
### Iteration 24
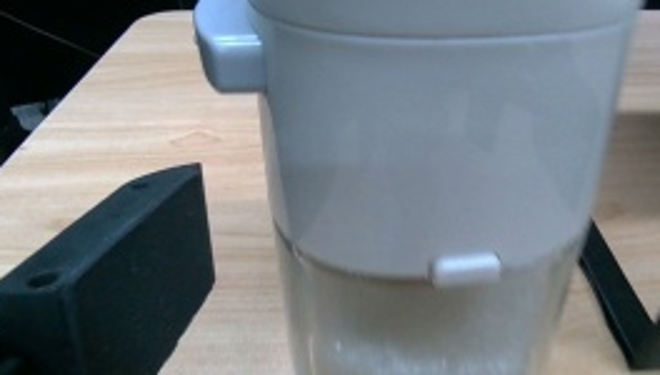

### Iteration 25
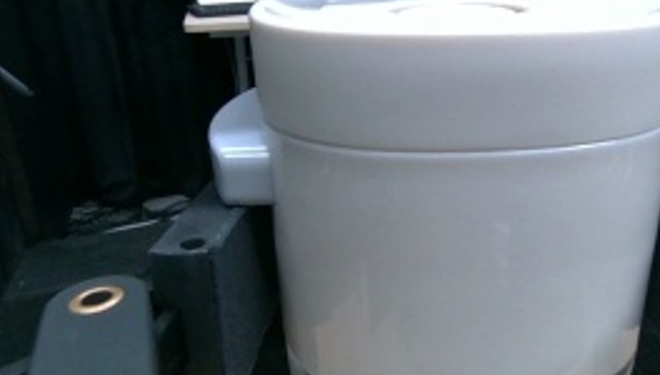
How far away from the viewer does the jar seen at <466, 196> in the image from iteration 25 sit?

approximately 6.5 centimeters

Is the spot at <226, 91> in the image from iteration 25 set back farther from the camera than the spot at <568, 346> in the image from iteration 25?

yes

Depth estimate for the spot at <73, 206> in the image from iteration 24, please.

approximately 27.3 centimeters

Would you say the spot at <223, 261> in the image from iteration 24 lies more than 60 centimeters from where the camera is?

no

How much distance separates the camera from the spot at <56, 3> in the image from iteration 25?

approximately 169.7 centimeters

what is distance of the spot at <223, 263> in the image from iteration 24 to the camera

approximately 23.7 centimeters

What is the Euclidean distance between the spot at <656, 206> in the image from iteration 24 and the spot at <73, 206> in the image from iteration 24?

approximately 28.0 centimeters

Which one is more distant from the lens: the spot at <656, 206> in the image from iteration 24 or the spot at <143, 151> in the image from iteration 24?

the spot at <143, 151> in the image from iteration 24

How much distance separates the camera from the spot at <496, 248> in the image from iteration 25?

approximately 6.8 centimeters

